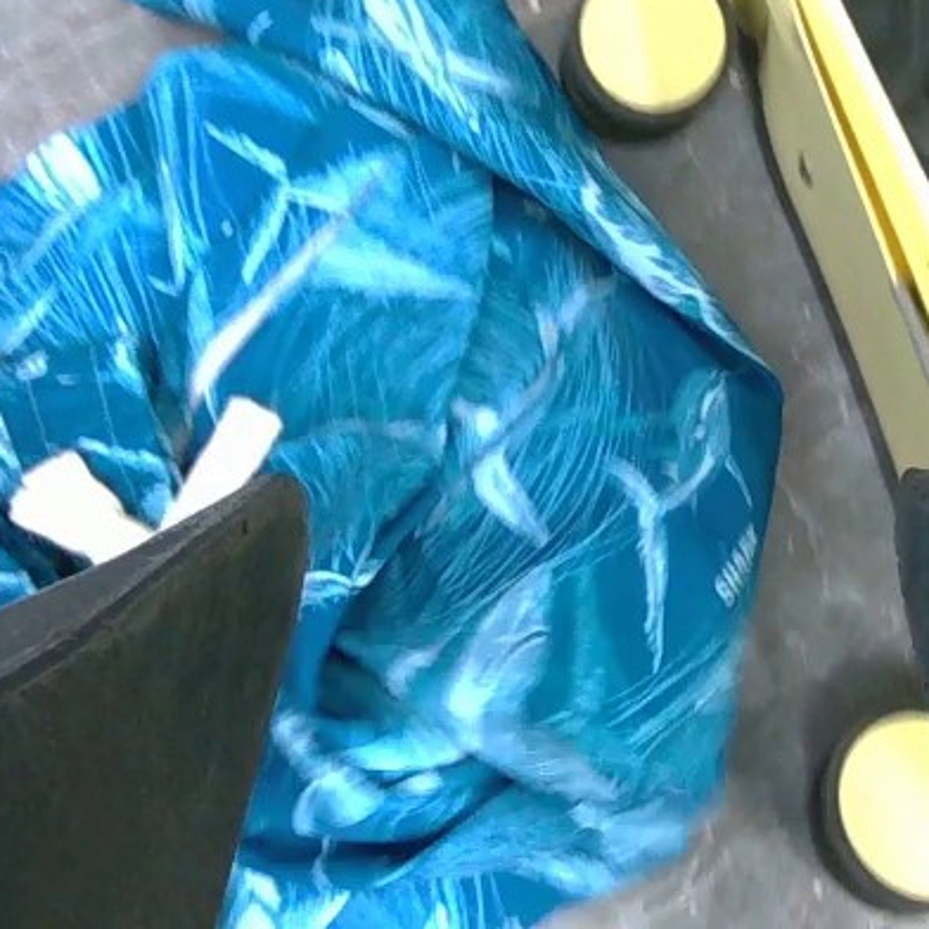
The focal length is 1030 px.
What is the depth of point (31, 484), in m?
0.283
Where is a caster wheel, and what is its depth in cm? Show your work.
Position in the image: (645, 58)
Opposite edges: (577, 14), (717, 84)
Size in the image = √((717 − 577)² + (84 − 14)²) = 157 px
Real size ≈ 4.9 cm
Depth = focal length × real size ÷ size in the image = 1030 × 4.9 ÷ 157 = 32.1 cm
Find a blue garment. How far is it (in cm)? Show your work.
Position in the image: (337, 235)
Opposite edges: (25, 164), (710, 799)
Size in the image = √((710 − 25)² + (799 − 164)²) = 934 px
Real size ≈ 29.4 cm
Depth = focal length × real size ÷ size in the image = 1030 × 29.4 ÷ 934 = 32.4 cm
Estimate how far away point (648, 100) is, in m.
0.323
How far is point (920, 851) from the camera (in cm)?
26.8
